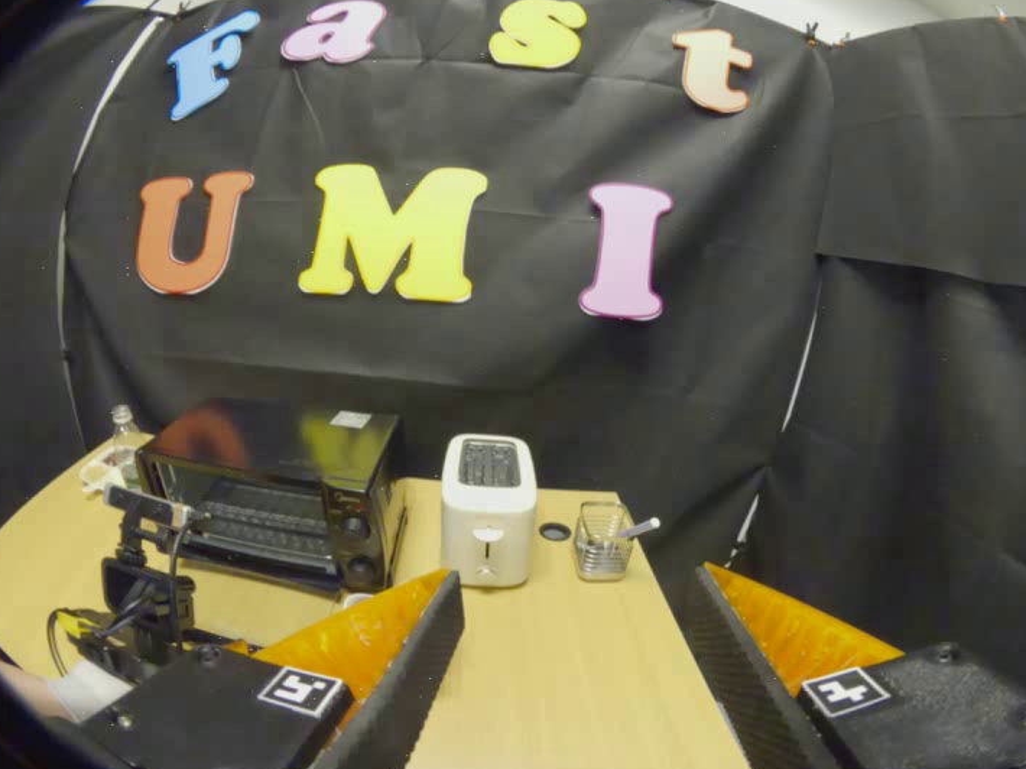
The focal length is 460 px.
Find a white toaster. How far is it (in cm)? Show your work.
Position in the image: (489, 477)
Edge pixels: (442, 510), (533, 510)
Apparent span = 533 - 442 = 91 px
True span ≈ 11.3 cm
Distance = focal length × true span / apparent span = 460 × 11.3 / 91 = 57.1 cm
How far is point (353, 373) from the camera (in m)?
0.88
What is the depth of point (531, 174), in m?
0.80
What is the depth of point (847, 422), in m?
0.78
